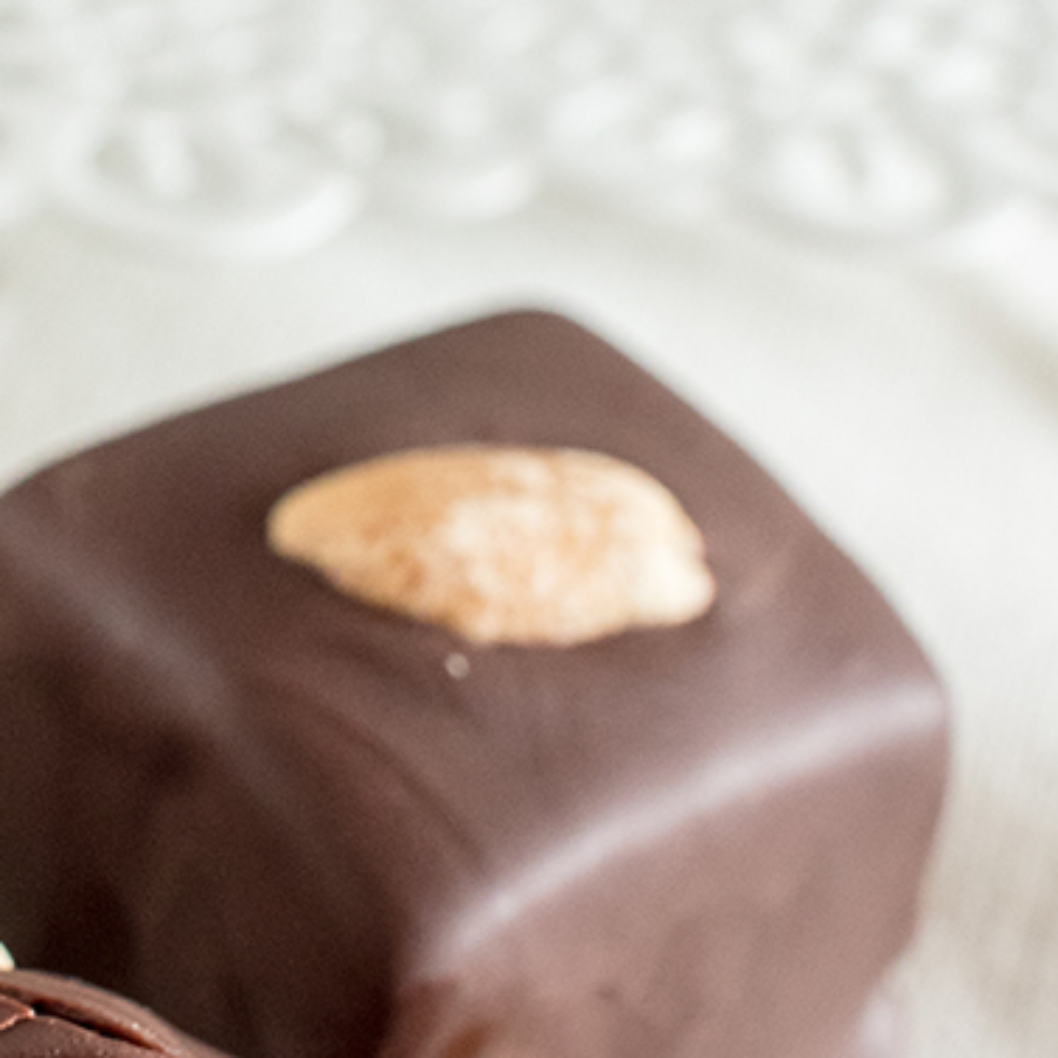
From the camera, how far is the peanut on top of candy located at (x=500, y=545)?
8.6 in
Pick the nearer of pixel (x=1017, y=941) and pixel (x=172, y=296).
pixel (x=1017, y=941)
How far away does pixel (x=307, y=475) sit from the point where this was shot?
8.9 in
In this picture, how far from the camera is pixel (x=96, y=338)?
11.3 in
what's the real distance the peanut on top of candy located at (x=500, y=545) to pixel (x=96, y=338)
2.7 in
